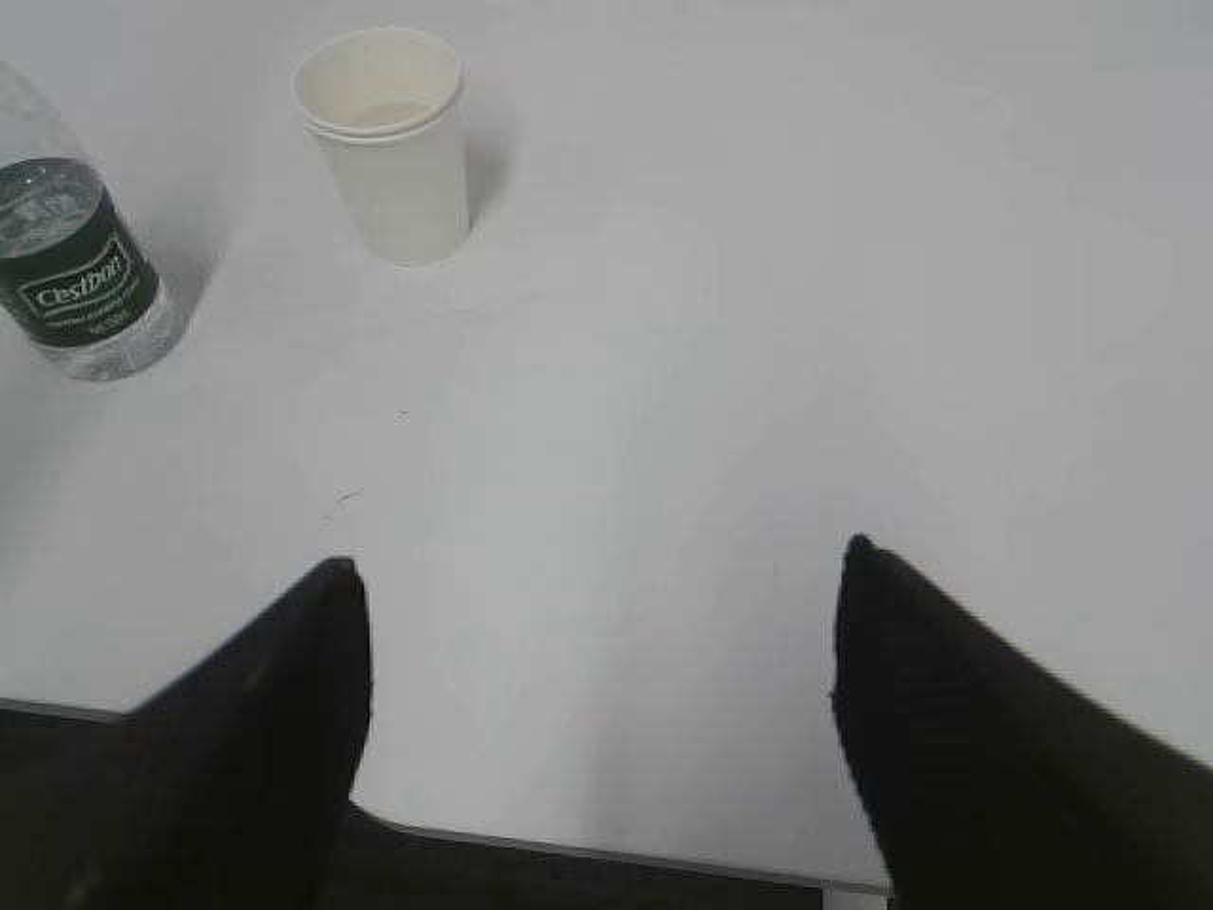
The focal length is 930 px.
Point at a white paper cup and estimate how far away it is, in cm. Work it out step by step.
Pixel: (376, 93)
Endpoints: (323, 150), (462, 143)
Size in the image = √((462 − 323)² + (150 − 143)²) = 139 px
Physical size ≈ 5.6 cm
Distance = focal length × physical size ÷ size in the image = 930 × 5.6 ÷ 139 = 37.5 cm
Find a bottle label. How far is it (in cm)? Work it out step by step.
Pixel: (72, 292)
Endpoints: (20, 323), (134, 245)
Size in the image = √((134 − 20)² + (323 − 245)²) = 138 px
Physical size ≈ 5.4 cm
Distance = focal length × physical size ÷ size in the image = 930 × 5.4 ÷ 138 = 36.4 cm
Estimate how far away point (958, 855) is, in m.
0.088
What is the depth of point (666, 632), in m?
0.342
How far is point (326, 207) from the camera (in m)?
0.473
